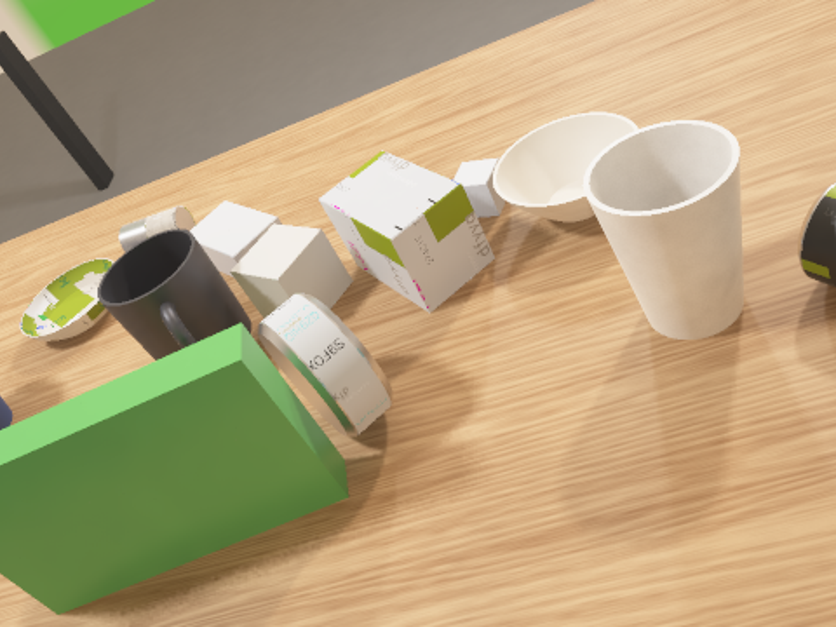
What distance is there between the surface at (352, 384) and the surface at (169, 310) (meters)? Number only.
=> 0.161
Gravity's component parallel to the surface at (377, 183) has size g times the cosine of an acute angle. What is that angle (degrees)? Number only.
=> 90
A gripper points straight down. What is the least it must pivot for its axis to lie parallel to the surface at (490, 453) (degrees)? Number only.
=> 90
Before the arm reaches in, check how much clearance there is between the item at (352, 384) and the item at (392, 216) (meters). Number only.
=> 0.063
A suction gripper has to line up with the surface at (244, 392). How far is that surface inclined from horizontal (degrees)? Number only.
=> 90
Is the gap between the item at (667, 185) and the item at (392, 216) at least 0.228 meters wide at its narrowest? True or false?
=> false
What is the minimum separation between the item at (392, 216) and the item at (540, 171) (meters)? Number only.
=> 0.021
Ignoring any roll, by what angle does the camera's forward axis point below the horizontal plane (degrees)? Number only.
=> 38
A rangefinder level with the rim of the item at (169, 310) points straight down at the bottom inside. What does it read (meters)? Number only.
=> 0.077
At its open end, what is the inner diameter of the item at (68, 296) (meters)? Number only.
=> 0.095
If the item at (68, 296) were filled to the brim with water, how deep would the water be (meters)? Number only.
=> 0.016
